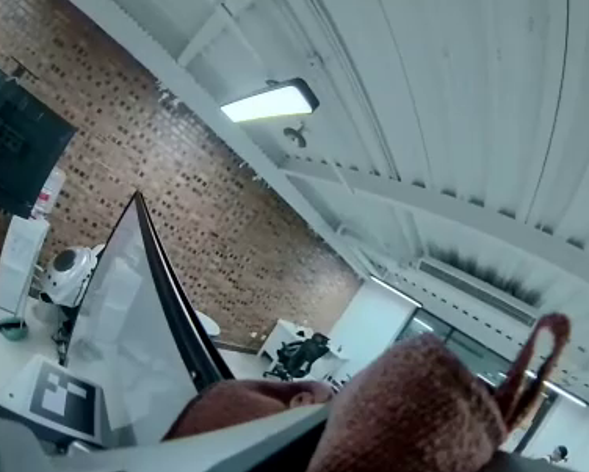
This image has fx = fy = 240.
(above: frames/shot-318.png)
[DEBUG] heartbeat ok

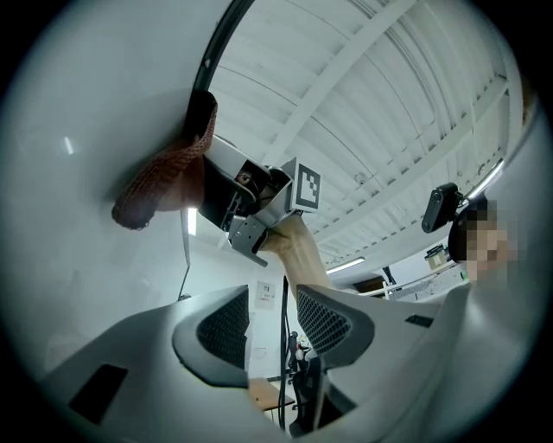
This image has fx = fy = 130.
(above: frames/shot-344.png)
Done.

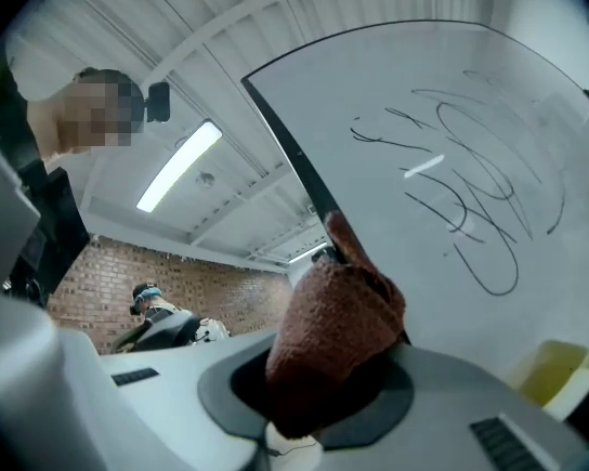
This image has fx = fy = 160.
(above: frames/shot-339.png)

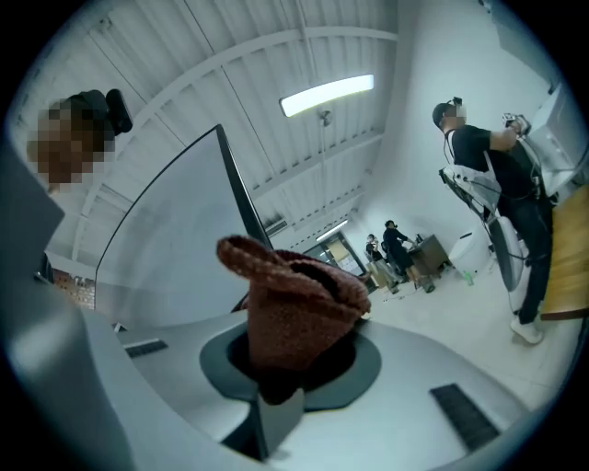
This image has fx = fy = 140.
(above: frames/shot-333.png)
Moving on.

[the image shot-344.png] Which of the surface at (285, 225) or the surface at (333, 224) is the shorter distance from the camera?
the surface at (285, 225)
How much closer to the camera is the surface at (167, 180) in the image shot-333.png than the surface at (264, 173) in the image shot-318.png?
2.76 m
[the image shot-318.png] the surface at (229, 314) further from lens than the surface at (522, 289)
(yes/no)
yes
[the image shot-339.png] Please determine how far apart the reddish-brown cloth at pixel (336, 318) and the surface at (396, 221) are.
~0.10 m
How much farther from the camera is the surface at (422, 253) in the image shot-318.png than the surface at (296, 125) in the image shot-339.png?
2.57 m
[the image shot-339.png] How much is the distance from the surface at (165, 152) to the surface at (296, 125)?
~1.89 m
